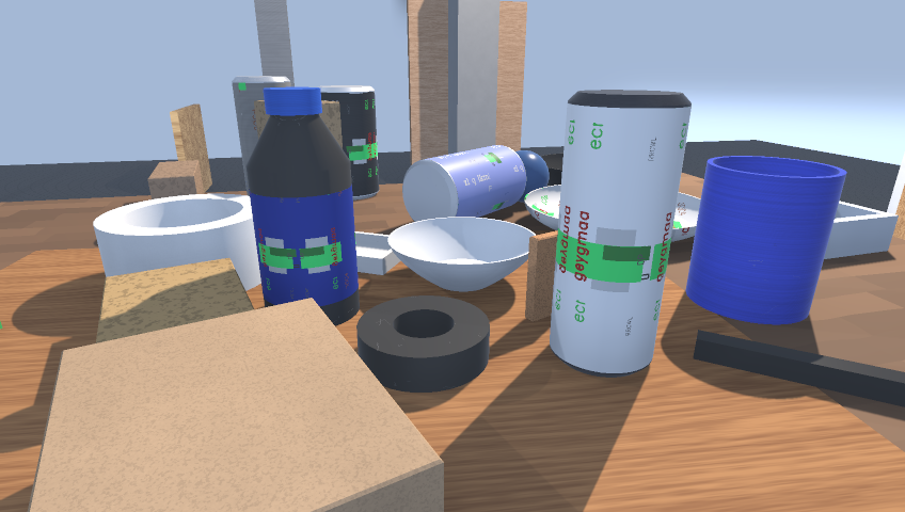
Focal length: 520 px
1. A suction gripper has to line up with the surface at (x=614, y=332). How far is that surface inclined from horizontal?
Around 90°
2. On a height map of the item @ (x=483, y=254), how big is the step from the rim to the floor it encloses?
Around 2.6 cm
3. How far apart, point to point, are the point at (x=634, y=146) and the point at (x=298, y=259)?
Around 18.1 cm
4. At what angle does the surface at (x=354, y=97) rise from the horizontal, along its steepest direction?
Around 89°
